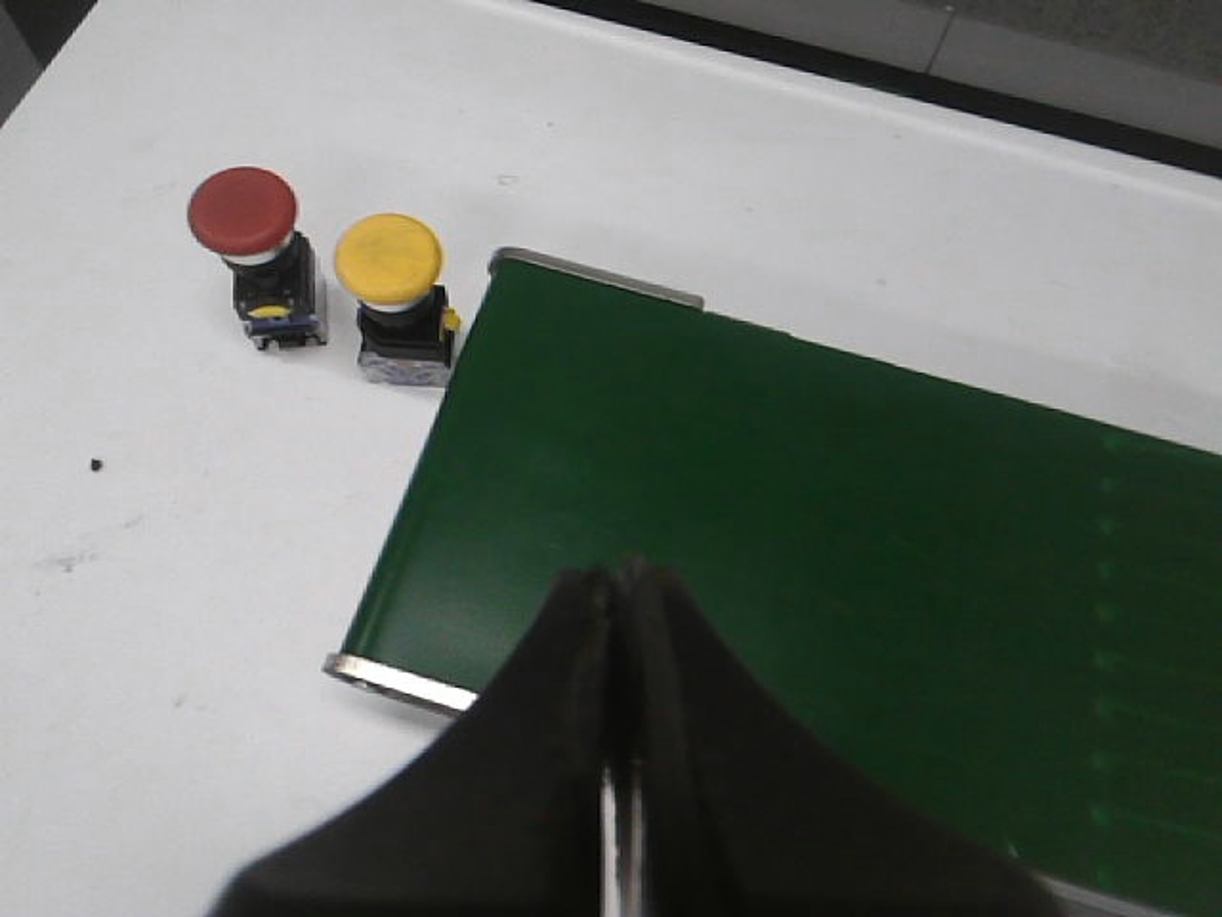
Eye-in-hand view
If something struck the yellow dome-capped push button at (388, 256) on its left as seen in the photo, would the yellow dome-capped push button at (388, 256) move toward the edge or the middle of the frame? Return JSON.
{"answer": "the middle"}
For someone facing the lens head-on, which arm, right or left, would have to reach across their body to touch the red round-capped push button at (243, 211)? Return JSON.
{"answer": "left"}
